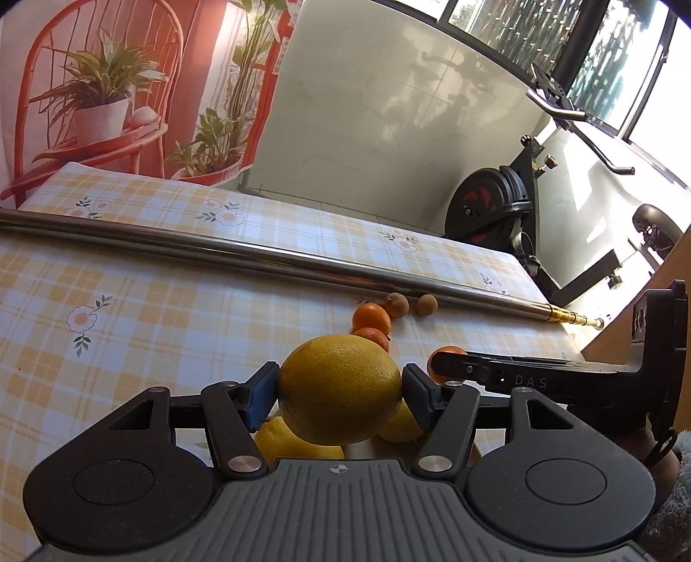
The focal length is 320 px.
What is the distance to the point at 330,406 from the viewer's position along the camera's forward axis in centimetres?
11.6

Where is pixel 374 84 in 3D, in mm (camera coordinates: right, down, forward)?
(145, -866, 1140)

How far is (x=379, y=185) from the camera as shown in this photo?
149.3 centimetres

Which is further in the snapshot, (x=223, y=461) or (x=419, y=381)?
(x=419, y=381)

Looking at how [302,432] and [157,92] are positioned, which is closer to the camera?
[302,432]

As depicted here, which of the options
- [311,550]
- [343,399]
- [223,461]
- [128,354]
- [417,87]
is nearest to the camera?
[311,550]

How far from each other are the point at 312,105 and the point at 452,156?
28.31 inches

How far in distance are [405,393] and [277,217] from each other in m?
0.360

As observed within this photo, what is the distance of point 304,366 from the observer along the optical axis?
0.122m

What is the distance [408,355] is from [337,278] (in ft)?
0.371

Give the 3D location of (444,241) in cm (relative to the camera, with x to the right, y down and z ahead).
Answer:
(19.3, -9.4, 57.2)

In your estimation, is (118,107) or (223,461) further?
(118,107)

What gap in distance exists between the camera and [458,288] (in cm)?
40.5

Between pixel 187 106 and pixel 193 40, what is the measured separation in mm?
189

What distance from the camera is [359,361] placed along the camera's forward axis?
12.6cm

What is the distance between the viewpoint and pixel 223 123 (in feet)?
2.800

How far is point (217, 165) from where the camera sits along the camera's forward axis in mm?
944

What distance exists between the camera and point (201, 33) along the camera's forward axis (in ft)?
1.746

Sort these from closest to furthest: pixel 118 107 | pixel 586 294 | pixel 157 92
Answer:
pixel 118 107 < pixel 157 92 < pixel 586 294

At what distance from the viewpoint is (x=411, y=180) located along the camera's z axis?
58.93 inches

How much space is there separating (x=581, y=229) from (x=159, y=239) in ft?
4.646

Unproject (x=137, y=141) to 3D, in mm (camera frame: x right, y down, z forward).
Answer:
(-464, -346, 574)

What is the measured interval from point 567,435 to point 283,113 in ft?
4.538
